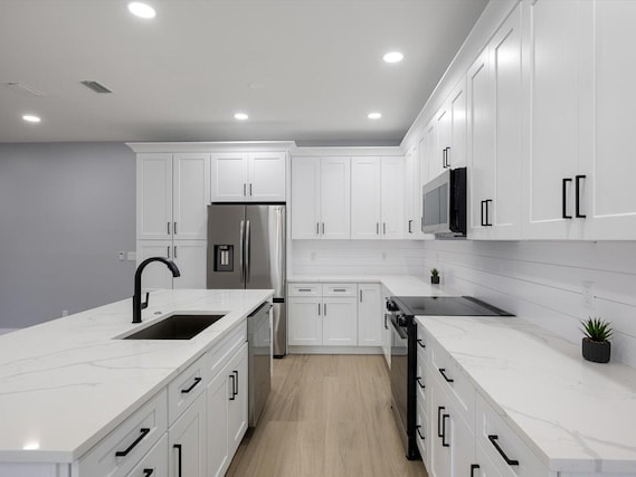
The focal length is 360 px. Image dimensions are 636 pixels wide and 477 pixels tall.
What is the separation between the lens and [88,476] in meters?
0.88

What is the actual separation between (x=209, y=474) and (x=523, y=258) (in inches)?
79.7

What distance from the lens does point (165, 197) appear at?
4.55 meters

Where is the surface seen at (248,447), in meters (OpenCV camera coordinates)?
(-0.47, 1.41, 2.47)

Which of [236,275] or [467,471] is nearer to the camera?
[467,471]

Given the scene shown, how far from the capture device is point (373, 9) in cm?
212

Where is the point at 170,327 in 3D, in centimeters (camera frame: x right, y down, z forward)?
(-91, 55, 227)

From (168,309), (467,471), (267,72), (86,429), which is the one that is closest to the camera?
(86,429)

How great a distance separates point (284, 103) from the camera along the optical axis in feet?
11.8

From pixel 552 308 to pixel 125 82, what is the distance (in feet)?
11.7

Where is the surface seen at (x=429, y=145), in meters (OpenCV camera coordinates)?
(0.97, -0.81, 3.14)

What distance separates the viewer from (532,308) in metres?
1.98

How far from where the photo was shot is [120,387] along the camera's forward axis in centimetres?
113

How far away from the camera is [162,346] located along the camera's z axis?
155 centimetres

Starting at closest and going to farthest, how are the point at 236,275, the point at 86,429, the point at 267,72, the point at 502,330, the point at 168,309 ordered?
the point at 86,429 < the point at 502,330 < the point at 168,309 < the point at 267,72 < the point at 236,275

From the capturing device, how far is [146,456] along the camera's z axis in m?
1.16

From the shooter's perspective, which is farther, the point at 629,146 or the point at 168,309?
the point at 168,309

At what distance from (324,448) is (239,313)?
3.64 ft

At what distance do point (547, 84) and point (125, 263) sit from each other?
5387mm

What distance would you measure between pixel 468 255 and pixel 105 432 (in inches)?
112

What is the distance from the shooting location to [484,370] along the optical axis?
129 centimetres

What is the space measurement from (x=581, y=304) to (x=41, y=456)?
1.92 m

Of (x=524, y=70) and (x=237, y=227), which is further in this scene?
(x=237, y=227)
